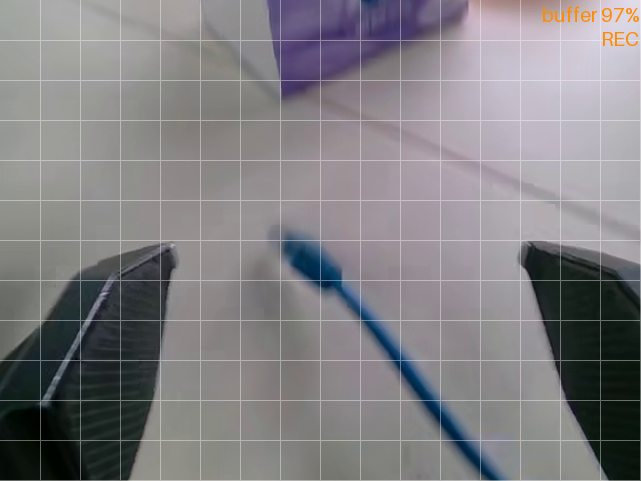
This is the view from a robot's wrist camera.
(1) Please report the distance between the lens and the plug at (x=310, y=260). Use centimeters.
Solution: 18.0 cm, roughly.
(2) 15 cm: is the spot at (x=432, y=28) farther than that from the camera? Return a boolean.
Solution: true
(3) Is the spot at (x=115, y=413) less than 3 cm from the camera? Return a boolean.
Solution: false
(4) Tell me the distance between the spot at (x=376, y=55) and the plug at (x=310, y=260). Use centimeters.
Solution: That's roughly 15.0 cm.
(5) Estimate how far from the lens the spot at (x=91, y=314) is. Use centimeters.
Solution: That's 6.6 cm.
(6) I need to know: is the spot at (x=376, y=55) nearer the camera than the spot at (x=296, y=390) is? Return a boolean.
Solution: false
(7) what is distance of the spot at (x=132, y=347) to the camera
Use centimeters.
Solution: It's 7.5 cm away.
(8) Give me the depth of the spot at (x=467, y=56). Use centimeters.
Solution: Looks like 27.2 cm.
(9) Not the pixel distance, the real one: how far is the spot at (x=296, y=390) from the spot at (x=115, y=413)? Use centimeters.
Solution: Best guess: 9.8 cm.
